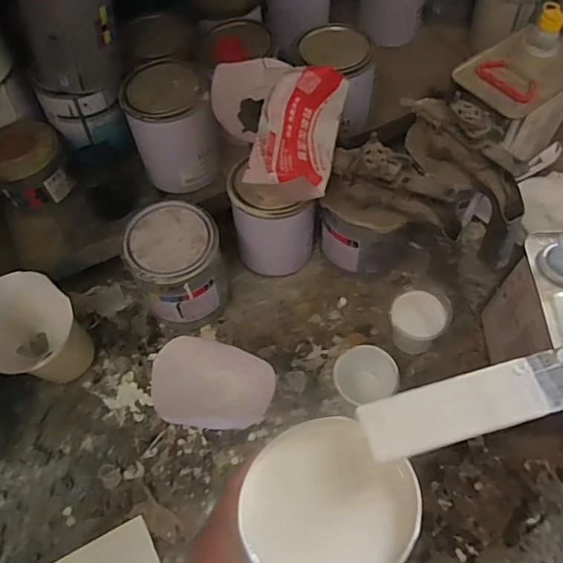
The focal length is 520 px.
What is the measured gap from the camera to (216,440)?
2.000 ft

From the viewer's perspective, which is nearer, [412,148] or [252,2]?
[412,148]

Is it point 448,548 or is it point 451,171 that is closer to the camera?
point 448,548

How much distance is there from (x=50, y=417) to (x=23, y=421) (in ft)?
0.110

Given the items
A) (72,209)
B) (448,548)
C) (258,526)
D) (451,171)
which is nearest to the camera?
(258,526)

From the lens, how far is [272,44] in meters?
0.675

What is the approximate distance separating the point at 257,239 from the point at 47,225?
273mm

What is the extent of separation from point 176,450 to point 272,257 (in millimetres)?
259

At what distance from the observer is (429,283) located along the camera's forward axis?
698 mm

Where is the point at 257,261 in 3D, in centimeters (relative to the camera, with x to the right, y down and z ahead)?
(-3.1, -2.7, 68.3)

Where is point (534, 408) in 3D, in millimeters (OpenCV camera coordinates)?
(137, 68, 283)

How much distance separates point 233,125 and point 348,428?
45.6 cm

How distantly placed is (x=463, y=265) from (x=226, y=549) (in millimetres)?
522

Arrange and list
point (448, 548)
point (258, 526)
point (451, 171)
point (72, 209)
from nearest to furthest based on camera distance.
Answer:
point (258, 526), point (448, 548), point (451, 171), point (72, 209)

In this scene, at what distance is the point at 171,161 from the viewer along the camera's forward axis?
2.213 ft

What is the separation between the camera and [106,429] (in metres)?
0.617

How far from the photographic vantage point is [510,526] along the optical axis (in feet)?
1.842

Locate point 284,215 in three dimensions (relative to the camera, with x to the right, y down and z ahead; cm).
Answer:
(0.4, -7.7, 60.6)

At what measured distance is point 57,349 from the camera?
573 millimetres

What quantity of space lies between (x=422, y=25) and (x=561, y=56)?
11.05 inches

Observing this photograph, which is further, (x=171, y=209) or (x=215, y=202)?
(x=215, y=202)

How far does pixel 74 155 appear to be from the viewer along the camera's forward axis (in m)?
0.688

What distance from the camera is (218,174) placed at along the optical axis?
0.716 meters
